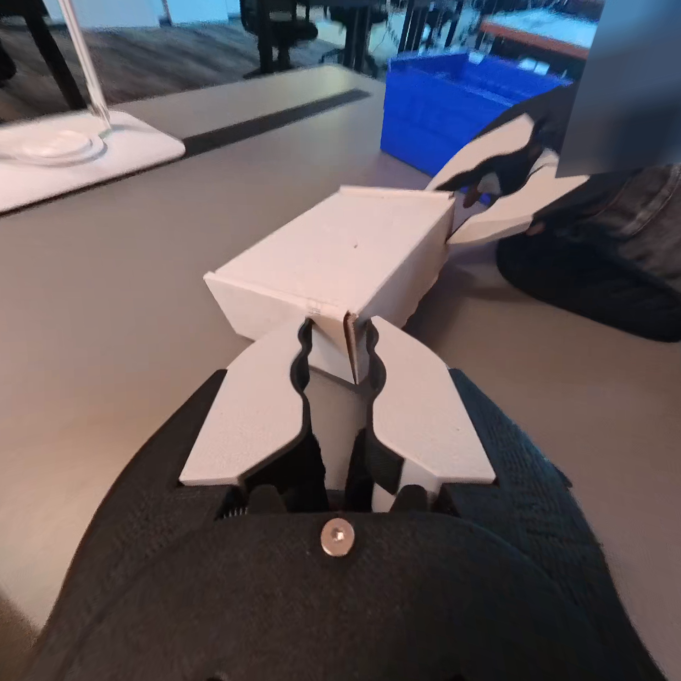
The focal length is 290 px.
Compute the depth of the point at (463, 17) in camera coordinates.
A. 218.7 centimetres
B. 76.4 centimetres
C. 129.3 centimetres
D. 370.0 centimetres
D. 370.0 centimetres
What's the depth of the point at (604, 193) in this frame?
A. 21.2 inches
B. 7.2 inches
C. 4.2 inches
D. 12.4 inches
B. 7.2 inches
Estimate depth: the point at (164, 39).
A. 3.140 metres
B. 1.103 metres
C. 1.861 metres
A. 3.140 metres
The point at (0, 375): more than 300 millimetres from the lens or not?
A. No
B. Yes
A. No
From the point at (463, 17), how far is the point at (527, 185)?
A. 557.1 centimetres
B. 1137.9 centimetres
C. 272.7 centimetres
A. 557.1 centimetres
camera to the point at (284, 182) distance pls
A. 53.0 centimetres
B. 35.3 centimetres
B. 35.3 centimetres
